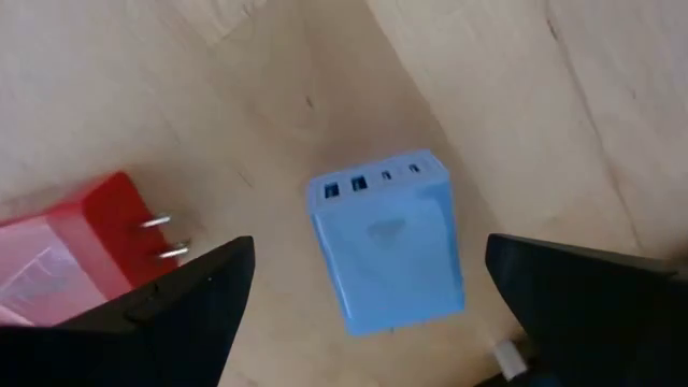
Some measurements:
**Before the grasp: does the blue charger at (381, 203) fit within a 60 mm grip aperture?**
yes

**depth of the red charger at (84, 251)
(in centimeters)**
About 10.3 cm from the camera.

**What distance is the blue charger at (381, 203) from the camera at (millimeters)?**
Around 103 mm.

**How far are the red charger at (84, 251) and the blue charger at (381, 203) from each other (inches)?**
Just about 3.5 in.

